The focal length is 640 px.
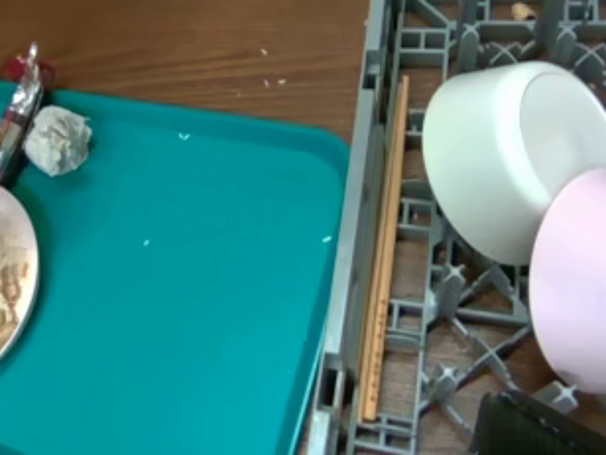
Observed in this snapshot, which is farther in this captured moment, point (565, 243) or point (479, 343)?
point (479, 343)

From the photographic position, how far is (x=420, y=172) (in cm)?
47.6

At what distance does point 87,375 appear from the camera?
452 mm

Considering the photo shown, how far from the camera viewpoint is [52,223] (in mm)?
503

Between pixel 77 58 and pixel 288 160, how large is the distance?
0.238 metres

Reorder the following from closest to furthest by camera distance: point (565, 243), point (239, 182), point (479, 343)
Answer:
point (565, 243), point (479, 343), point (239, 182)

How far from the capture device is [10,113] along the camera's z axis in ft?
1.623

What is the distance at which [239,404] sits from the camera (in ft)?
1.423

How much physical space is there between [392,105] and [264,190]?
0.365 ft

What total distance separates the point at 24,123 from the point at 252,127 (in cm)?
19.2

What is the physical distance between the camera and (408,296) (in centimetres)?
44.8

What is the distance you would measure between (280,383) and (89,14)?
0.395 m

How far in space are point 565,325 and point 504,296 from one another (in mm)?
108

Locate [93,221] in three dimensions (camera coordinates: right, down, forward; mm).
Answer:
(-170, -4, 499)

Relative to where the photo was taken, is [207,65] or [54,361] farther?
[207,65]

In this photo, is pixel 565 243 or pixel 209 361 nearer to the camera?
pixel 565 243

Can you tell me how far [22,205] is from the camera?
0.513 m

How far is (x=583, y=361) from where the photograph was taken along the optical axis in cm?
33.5

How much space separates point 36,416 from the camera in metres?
0.446

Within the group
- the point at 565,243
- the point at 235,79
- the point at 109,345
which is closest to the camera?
the point at 565,243

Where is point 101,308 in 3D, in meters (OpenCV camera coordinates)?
(-0.153, 0.062, 0.471)

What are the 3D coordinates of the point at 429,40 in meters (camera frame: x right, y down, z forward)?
(0.095, -0.145, 0.513)

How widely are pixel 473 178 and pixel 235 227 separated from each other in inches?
7.37
